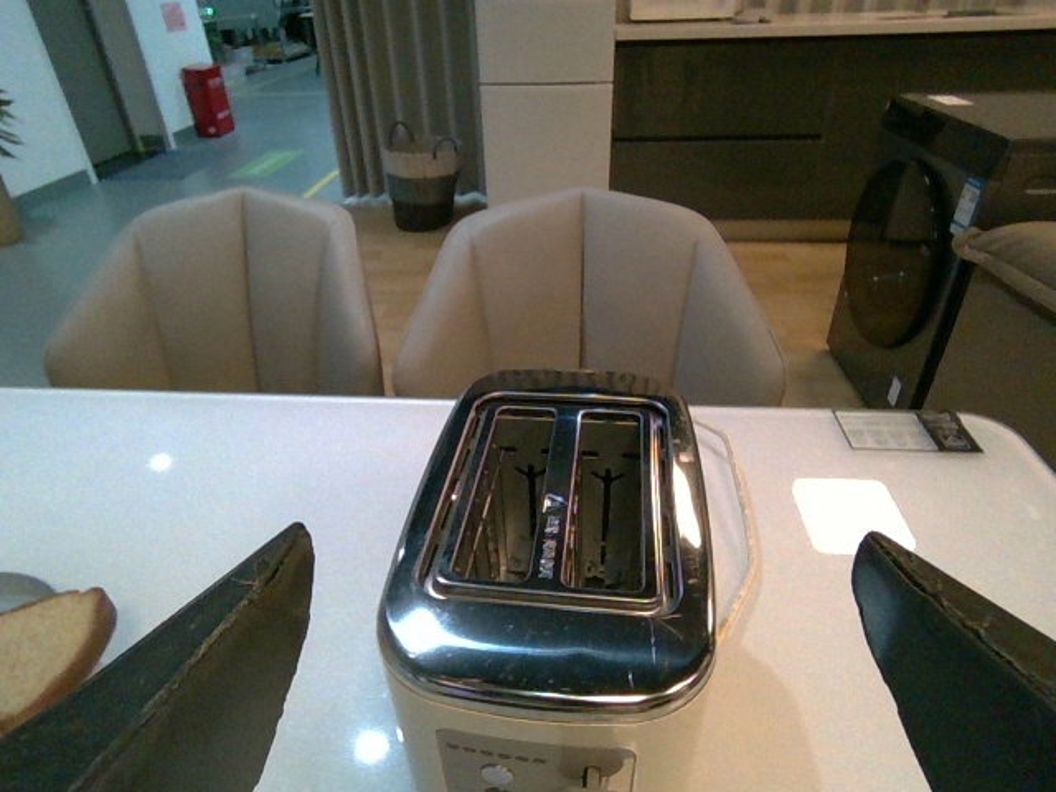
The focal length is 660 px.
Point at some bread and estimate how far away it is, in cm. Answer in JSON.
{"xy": [56, 636], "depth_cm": 43.3}
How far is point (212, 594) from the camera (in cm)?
8.1
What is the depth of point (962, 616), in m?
0.079
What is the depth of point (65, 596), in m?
0.464
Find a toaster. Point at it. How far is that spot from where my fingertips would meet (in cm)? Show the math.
Where the fingertips would meet: at (580, 551), depth ≈ 10.0 cm
Toaster: at (548, 606), depth ≈ 29.2 cm
Ahead = object depth - fingertip depth = 29.2 - 10.0 = 19.2 cm
Right of the fingertips ≈ 0.1 cm
Down from the fingertips ≈ 6.8 cm
Total distance = sqrt(ahead^2 + right^2 + down^2) = sqrt(19.2^2 + 0.1^2 + 6.8^2) = 20.4 cm
